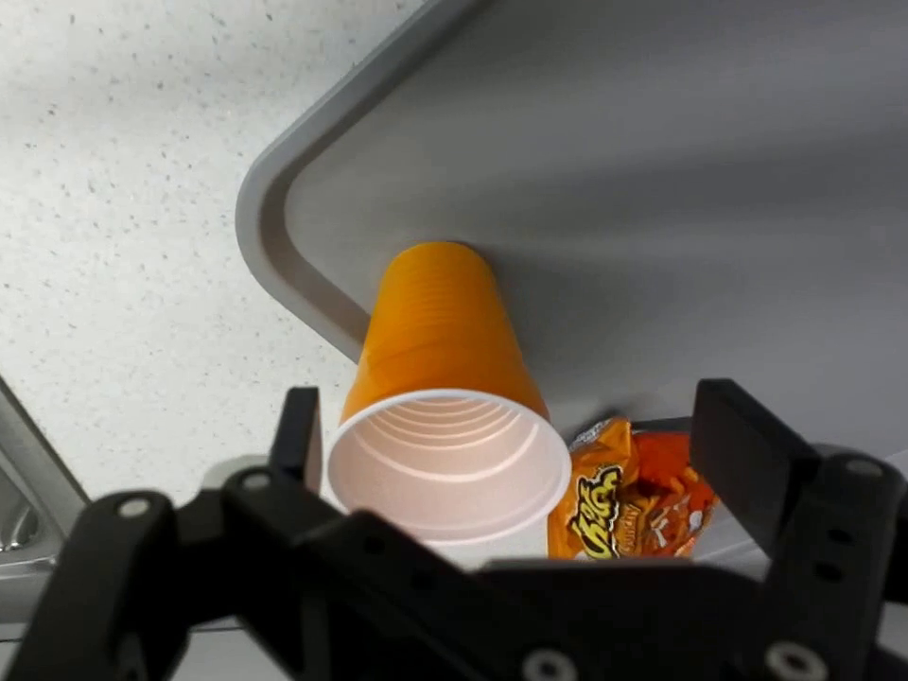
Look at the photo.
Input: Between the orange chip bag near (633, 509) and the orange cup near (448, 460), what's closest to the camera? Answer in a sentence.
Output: Of the orange chip bag near (633, 509) and the orange cup near (448, 460), nearest the camera position is the orange cup.
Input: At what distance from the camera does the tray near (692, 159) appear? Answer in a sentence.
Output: In camera coordinates, the tray near (692, 159) has a depth of 29.9cm.
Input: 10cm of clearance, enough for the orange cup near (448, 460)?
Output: yes
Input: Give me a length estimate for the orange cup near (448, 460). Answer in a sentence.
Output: The actual length of the orange cup near (448, 460) is close to 11.2cm.
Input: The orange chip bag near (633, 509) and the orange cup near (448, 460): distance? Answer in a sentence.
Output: The distance of the orange chip bag near (633, 509) from the orange cup near (448, 460) is about 12.3cm.
